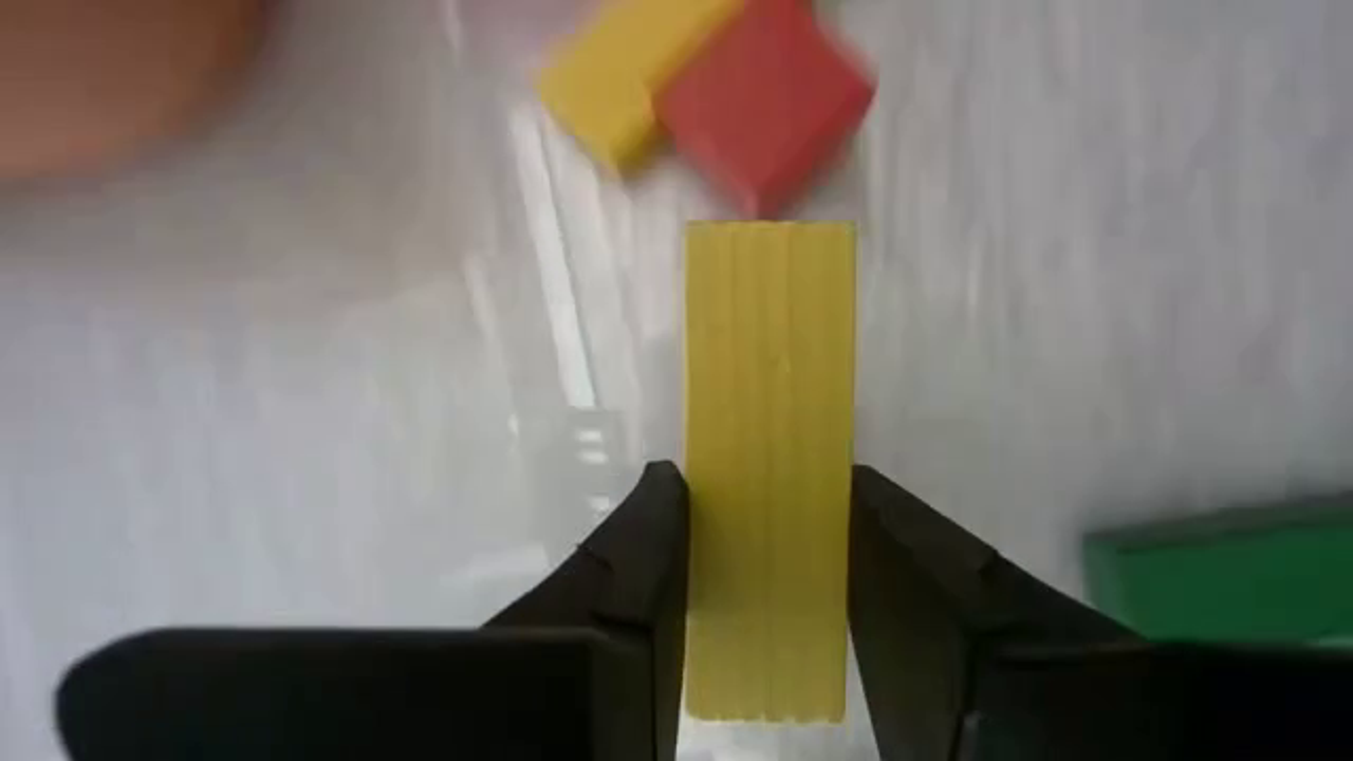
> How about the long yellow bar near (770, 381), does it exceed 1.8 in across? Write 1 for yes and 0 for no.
0
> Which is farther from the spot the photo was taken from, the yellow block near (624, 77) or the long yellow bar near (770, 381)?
The yellow block.
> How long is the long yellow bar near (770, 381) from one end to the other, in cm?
6.8 cm.
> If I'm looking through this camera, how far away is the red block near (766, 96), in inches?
4.7 in.
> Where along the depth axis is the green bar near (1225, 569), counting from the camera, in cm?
13.1 cm.
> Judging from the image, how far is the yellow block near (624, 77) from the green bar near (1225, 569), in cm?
15.1 cm.
